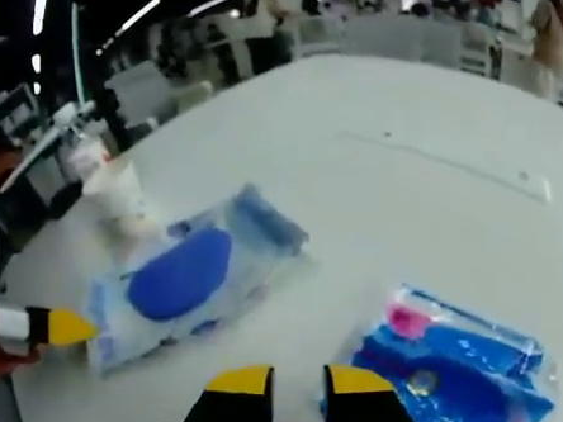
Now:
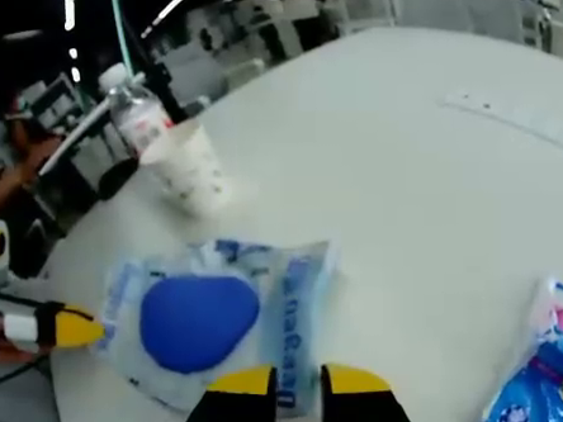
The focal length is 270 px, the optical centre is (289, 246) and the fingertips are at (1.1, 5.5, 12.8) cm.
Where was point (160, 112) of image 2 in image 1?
[101, 147]
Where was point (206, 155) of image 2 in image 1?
[133, 188]
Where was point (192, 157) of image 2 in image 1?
[122, 190]
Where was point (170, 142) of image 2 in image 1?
[107, 175]
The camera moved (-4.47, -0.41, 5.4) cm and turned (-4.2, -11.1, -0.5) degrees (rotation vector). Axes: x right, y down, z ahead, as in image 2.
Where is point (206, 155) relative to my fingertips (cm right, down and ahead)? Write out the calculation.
Match in image 1: (133, 188)
Lens distortion: too large to triangulate
Depth by eye ~ 21.5 cm
Right of the camera ~ -7.2 cm
Down from the camera ~ -7.9 cm
Offset = (right, down, depth) - fingertips = (-7.2, -7.9, 21.5) - (1.1, 5.5, 12.8) = (-8.3, -13.4, 8.7) cm
Between the fingers? no
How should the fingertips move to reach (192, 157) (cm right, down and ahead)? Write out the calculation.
Match in image 1: (122, 190)
Lens distortion: too large to triangulate
Depth by eye ~ 20.4 cm
Right of the camera ~ -8.0 cm
Down from the camera ~ -7.3 cm
Offset = (right, down, depth) - fingertips = (-8.0, -7.3, 20.4) - (1.1, 5.5, 12.8) = (-9.1, -12.8, 7.6) cm
Between the fingers? no
